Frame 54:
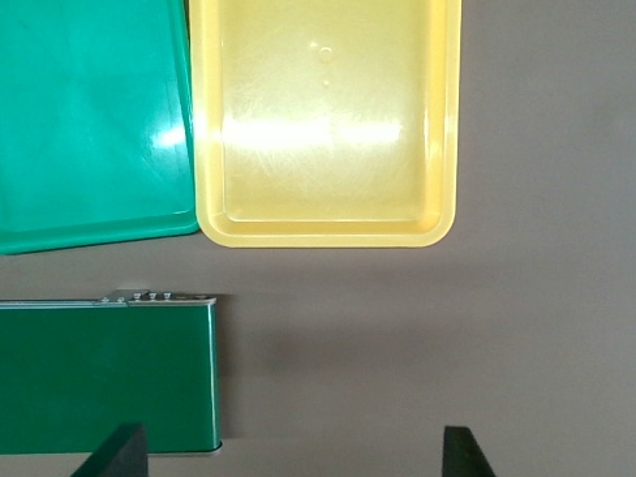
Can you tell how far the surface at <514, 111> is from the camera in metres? Approximately 0.531 m
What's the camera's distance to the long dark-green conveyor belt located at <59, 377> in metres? Approximately 0.493 m
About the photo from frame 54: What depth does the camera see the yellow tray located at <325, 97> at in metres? Approximately 0.530 m
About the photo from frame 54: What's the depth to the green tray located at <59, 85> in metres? Approximately 0.531 m
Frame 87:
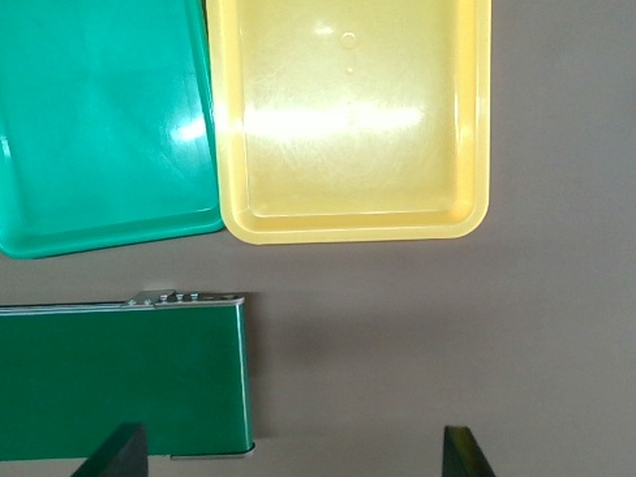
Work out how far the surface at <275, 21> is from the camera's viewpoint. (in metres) Approximately 0.502 m
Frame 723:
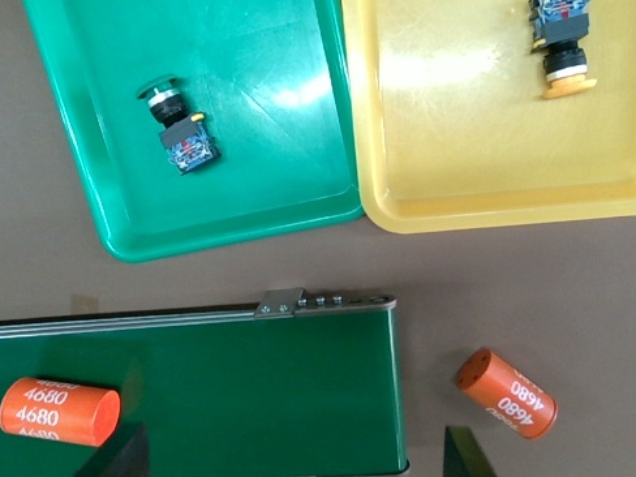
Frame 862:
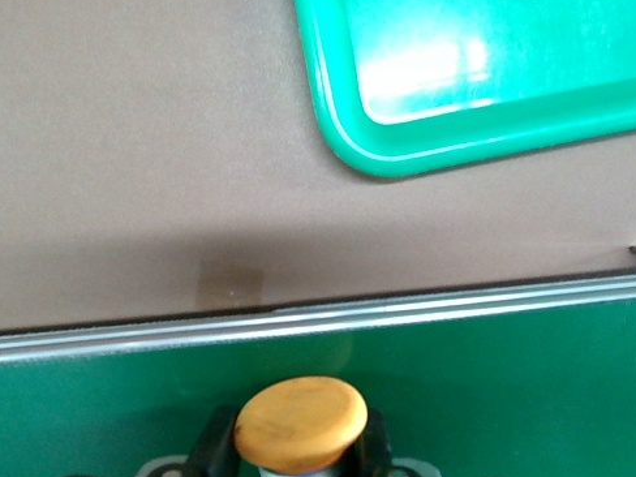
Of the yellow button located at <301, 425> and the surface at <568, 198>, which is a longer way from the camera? The surface at <568, 198>
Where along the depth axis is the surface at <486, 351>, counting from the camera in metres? Approximately 0.164 m
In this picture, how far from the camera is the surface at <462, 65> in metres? Approximately 0.218 m
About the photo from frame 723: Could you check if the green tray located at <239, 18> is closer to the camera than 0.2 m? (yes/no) No
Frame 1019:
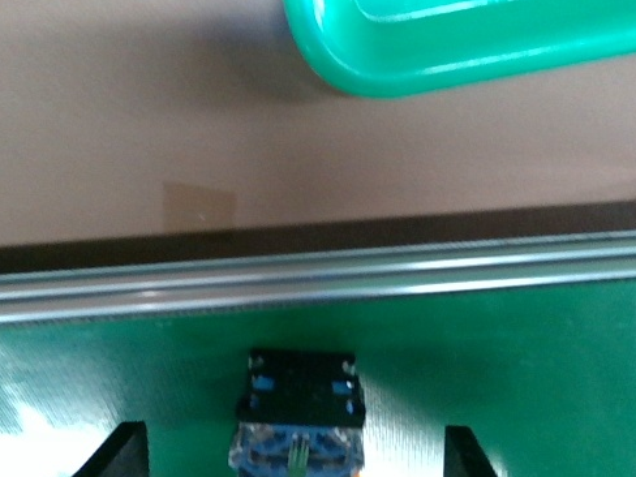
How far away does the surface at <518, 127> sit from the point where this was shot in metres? Approximately 0.192 m
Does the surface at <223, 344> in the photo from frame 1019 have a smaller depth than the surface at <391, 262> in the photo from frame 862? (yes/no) Yes
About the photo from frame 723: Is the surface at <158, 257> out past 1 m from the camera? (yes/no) No
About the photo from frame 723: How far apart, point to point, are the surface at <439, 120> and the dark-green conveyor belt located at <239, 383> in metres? Approximately 0.279 m
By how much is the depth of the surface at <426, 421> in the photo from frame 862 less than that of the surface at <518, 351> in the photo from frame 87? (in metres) 0.371 m
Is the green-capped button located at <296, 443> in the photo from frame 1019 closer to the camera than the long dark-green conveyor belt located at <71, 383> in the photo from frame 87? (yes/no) Yes
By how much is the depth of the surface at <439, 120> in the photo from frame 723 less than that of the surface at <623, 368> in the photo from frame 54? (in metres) 0.136 m
